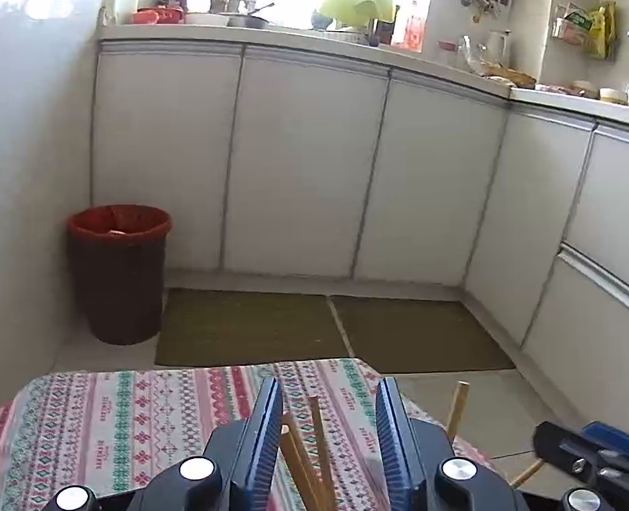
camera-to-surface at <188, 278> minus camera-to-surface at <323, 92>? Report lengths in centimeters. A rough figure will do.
Around 17 cm, I think.

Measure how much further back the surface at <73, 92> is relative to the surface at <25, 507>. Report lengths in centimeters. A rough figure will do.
By about 54 cm.

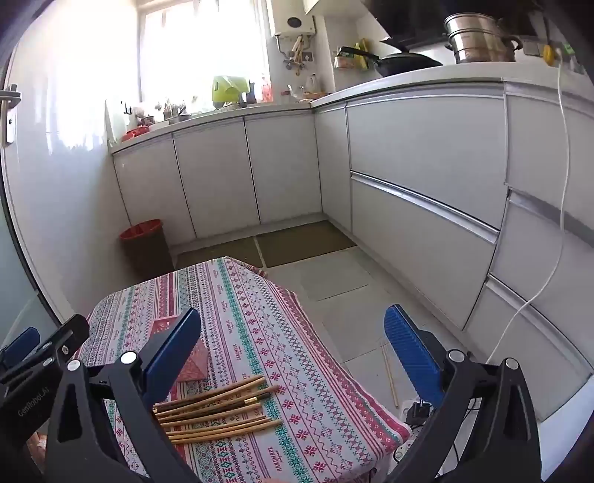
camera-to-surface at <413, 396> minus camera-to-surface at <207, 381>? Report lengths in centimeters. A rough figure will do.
Around 13 cm, I think.

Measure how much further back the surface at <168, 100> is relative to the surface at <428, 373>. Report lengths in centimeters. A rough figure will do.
By about 127 cm.

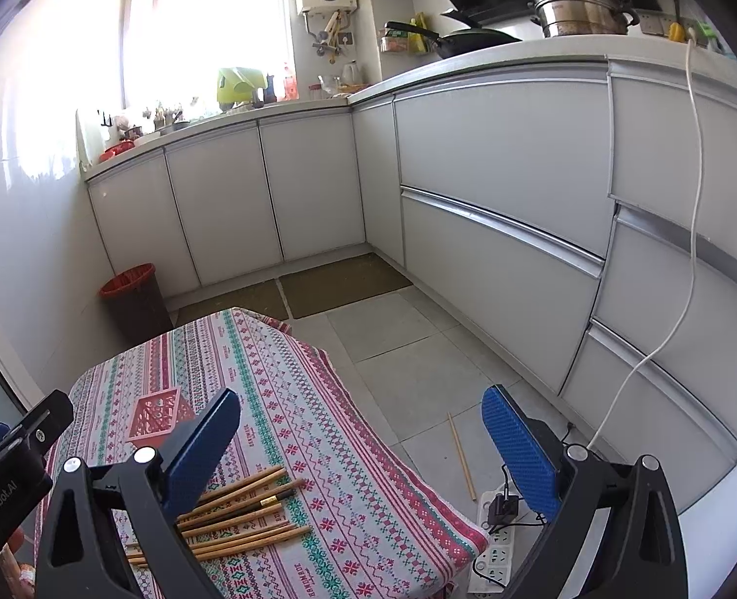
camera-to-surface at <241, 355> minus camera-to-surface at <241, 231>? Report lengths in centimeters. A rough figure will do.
Around -68 cm, I think.

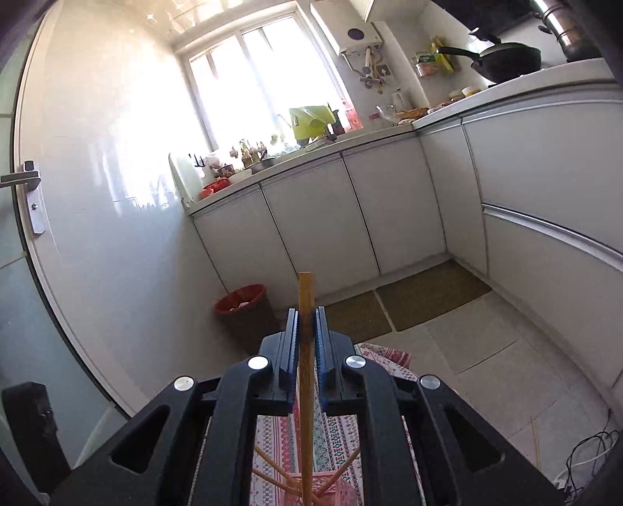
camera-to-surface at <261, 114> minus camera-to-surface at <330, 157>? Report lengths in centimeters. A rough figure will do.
Around 49 cm, I think.

